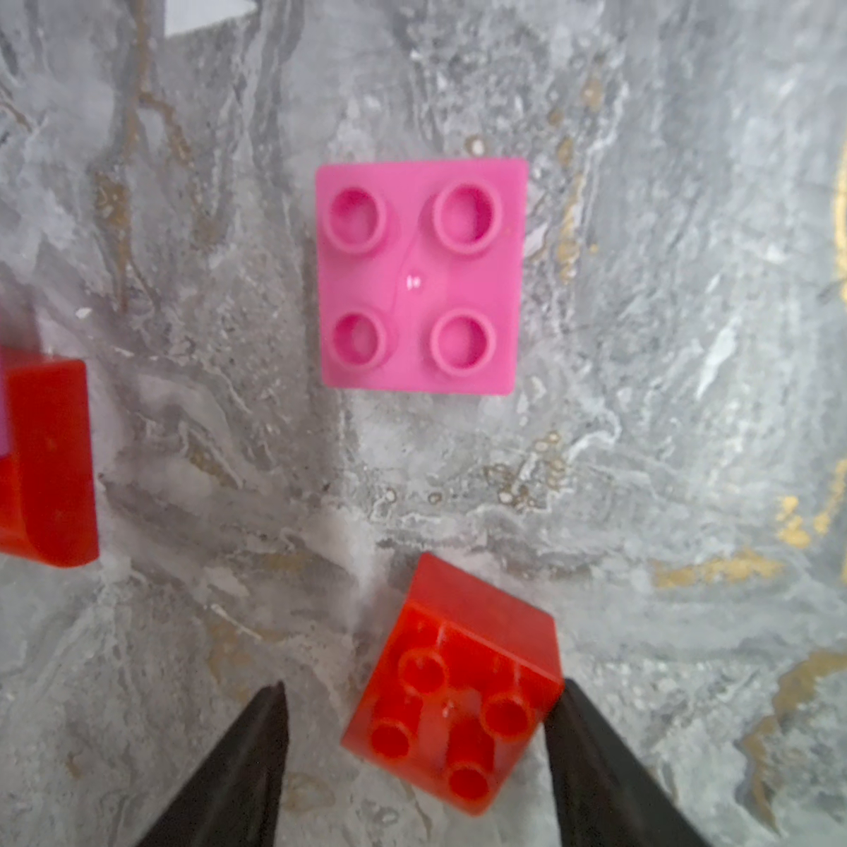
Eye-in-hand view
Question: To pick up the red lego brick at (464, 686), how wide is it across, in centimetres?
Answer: 2.9 cm.

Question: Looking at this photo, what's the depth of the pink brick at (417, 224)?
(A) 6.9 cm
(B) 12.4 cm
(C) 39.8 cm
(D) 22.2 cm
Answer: A

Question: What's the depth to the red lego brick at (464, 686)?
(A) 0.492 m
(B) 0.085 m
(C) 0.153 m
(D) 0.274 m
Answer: B

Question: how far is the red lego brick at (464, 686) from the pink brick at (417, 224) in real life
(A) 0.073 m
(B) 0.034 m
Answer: A

